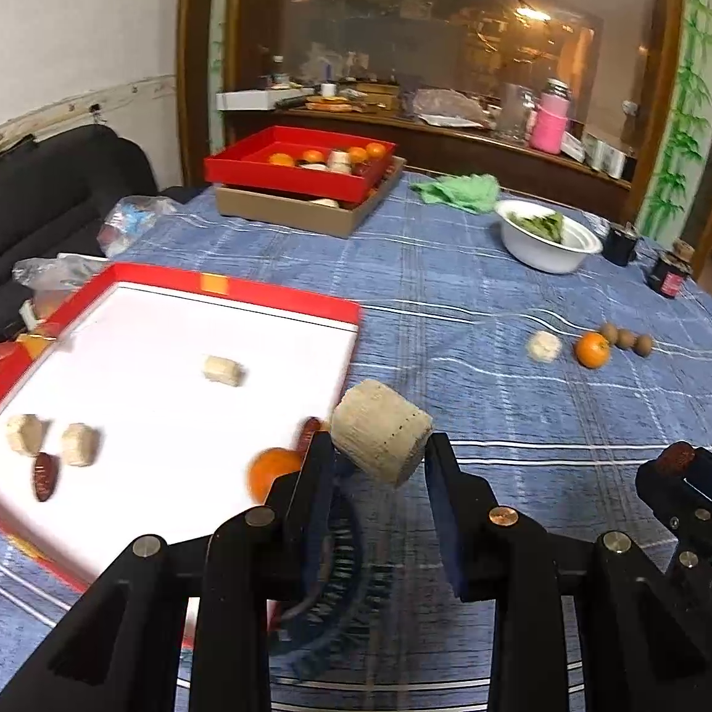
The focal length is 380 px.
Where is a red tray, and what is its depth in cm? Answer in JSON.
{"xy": [240, 165], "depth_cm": 44.9}
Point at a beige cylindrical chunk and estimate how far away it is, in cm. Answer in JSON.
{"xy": [223, 371], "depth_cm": 23.9}
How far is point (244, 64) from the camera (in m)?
0.93
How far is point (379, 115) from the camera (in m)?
0.86
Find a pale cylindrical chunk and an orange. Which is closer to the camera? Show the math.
Pale cylindrical chunk: pixel (377, 429), depth: about 11.1 cm
Orange: pixel (271, 463), depth: about 18.3 cm
Compare the depths: 11.1 < 18.3
Closer: pale cylindrical chunk
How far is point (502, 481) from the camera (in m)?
0.22
